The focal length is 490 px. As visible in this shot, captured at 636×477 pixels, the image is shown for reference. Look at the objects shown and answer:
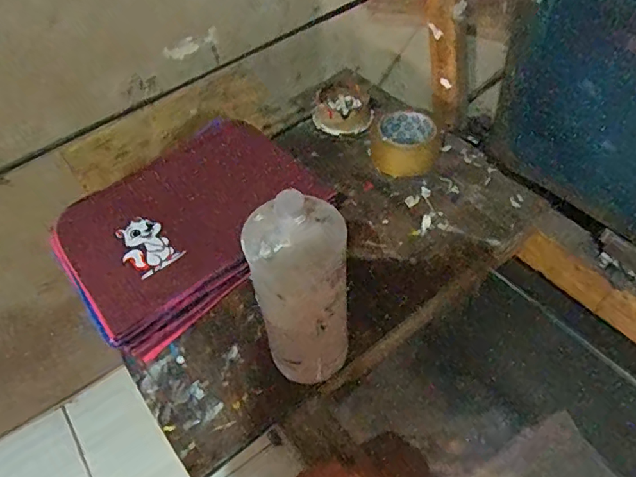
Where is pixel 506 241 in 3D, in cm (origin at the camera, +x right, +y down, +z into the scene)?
(24.2, 0.4, 62.6)

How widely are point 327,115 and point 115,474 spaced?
0.94 metres

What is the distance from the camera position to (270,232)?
0.36m

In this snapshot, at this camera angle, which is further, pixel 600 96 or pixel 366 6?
pixel 366 6

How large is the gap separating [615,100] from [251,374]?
0.47 meters

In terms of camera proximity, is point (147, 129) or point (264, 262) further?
point (147, 129)

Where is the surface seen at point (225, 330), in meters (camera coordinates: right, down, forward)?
(-0.106, 0.106, 0.561)

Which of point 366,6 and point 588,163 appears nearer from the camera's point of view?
point 588,163

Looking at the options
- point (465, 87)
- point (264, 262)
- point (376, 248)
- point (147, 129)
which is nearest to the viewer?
point (264, 262)

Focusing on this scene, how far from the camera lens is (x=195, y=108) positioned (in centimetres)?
85.2

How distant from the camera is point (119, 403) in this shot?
1181 millimetres

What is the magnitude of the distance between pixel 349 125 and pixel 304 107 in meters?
0.10

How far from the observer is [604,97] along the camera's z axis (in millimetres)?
494

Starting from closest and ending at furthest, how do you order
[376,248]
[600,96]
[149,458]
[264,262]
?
[264,262], [600,96], [376,248], [149,458]

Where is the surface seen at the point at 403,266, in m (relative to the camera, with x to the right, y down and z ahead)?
(0.107, 0.035, 0.611)

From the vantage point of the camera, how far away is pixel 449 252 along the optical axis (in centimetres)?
61.9

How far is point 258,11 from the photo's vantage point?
3.260 ft

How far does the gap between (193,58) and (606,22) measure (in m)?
0.65

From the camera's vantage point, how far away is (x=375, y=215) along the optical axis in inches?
26.08

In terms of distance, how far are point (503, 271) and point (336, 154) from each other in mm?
291

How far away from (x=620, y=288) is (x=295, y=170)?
454 mm

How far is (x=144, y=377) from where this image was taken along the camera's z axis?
1.742 ft

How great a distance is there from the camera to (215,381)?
527 mm
